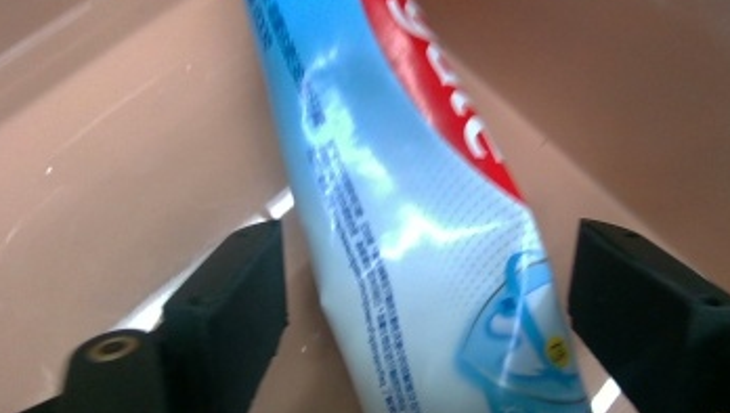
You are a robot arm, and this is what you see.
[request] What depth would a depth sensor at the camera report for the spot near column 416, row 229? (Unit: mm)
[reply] 95
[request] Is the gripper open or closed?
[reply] It is open.
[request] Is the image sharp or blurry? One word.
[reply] Blurry
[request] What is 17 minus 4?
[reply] 17 minus 4 is 13.
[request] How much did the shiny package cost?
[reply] The photo can't show what the package cost.
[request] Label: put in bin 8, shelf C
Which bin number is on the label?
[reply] Bin 8
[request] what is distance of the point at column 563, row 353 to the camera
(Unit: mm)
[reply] 80
